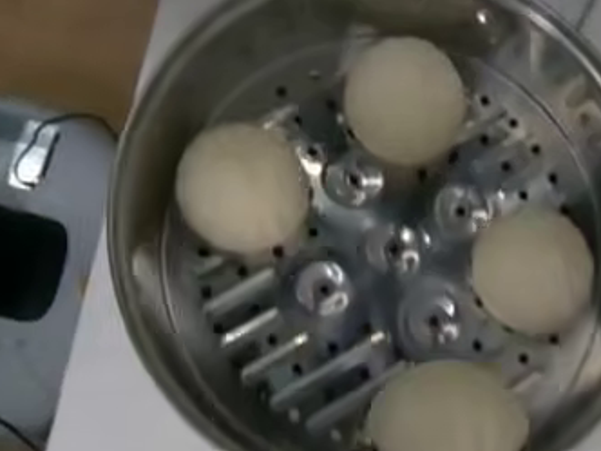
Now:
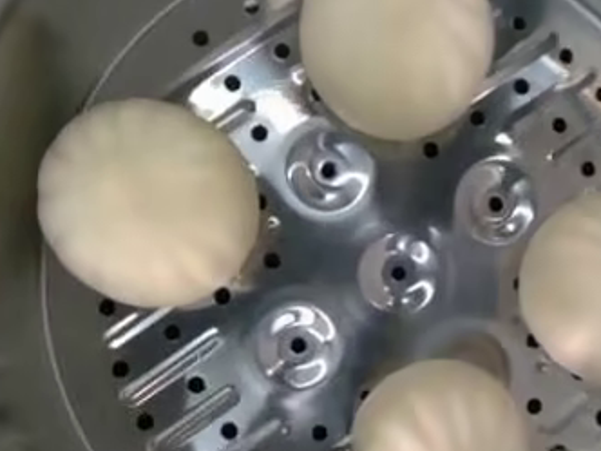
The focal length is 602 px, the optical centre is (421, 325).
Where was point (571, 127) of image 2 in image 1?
[513, 169]
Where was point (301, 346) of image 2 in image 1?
[326, 289]
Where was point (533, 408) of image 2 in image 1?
[476, 346]
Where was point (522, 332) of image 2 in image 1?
[472, 296]
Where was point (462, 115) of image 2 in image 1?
[444, 152]
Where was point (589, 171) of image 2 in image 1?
[523, 196]
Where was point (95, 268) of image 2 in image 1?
[208, 221]
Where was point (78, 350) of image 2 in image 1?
[182, 277]
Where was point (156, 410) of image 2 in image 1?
[226, 321]
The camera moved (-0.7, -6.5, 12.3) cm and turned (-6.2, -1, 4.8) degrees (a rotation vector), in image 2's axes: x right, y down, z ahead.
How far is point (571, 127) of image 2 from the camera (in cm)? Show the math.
Same point in image 1: (513, 169)
Lens distortion: small
Corrected for the turn = (513, 169) rotated by (6.2, 1, -4.8) degrees = (511, 89)
Disparity in x = 511 - 571 = -60 px
Pixels from centre = 511 - 421 = 90 px
Depth = (focal length * move right - pixels from centre * move ahead) / disparity = (602 * (-0.7) - 90 * 12.3) / (-60) = (-421.4 - 1107) / (-60) = -1528.4 / (-60) = 25.5 cm
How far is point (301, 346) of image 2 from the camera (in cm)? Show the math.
Same point in image 1: (326, 289)
Lens distortion: small
Corrected for the turn = (326, 289) rotated by (6.2, 1, -4.8) degrees = (330, 231)
Disparity in y = 231 - 346 = -115 px
Pixels from centre = 231 - 325 = -94 px
Depth = (focal length * move down - pixels from centre * move ahead) / disparity = (602 * (-6.5) - (-94) * 12.3) / (-115) = (-3913 - (-1156.2)) / (-115) = -2756.8 / (-115) = 24.0 cm
